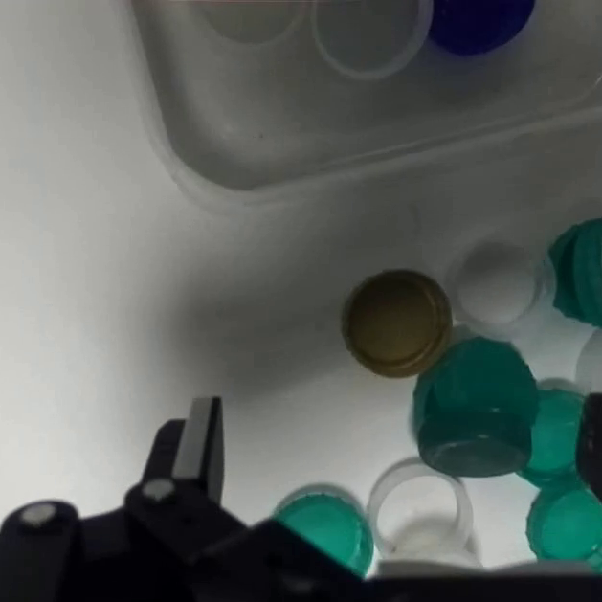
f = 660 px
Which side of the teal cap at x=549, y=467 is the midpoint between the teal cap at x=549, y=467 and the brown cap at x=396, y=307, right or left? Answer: left
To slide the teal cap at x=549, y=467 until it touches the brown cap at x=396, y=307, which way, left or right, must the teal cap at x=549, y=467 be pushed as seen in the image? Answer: left
